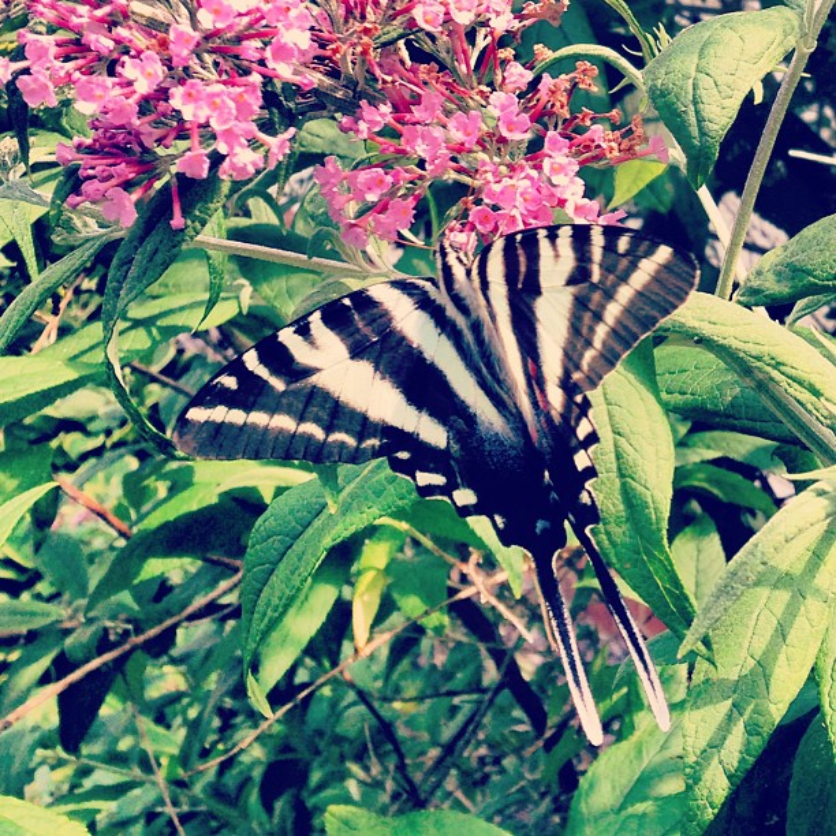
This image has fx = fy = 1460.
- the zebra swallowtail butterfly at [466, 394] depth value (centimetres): 17.5
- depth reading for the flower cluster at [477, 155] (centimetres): 16.0
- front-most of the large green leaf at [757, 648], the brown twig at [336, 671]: large green leaf
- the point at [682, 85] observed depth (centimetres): 13.6
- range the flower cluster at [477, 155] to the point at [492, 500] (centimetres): 4.1
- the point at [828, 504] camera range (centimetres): 15.3
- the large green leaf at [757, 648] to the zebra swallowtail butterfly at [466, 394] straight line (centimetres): 4.6
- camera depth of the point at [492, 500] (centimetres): 17.3
